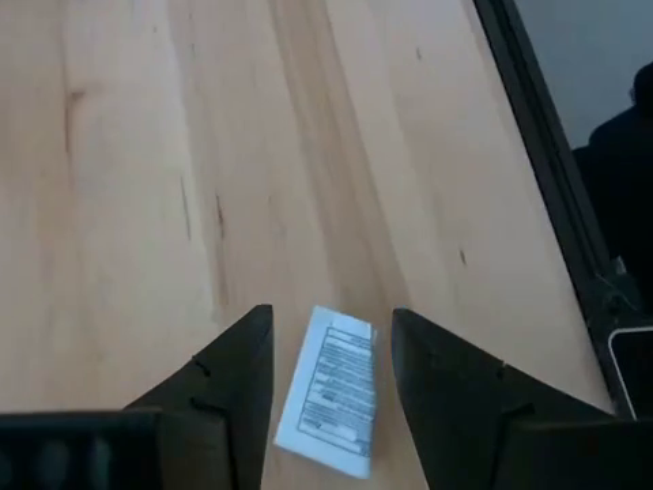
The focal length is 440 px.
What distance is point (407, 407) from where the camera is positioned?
0.317 ft

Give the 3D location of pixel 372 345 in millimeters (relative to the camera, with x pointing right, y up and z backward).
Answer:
(16, -36, -159)

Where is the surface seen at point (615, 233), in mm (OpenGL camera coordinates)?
(125, 5, -198)

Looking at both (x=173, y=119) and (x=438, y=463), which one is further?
(x=173, y=119)

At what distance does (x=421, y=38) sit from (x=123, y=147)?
13.7cm

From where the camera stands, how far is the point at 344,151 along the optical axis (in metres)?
0.181

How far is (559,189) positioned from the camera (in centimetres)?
19.2

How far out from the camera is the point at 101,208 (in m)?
0.160

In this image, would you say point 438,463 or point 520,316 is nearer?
point 438,463

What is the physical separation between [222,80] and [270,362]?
13.4cm

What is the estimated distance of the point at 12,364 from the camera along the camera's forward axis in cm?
14.2

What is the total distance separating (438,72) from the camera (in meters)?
0.198

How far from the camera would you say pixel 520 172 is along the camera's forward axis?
19.1 cm

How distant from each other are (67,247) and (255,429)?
117 mm

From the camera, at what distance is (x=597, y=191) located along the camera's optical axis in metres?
0.197

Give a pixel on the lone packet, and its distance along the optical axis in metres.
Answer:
(329, 394), 0.153 metres

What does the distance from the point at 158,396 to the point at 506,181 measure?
16.8 centimetres

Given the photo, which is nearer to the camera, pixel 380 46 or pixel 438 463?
pixel 438 463
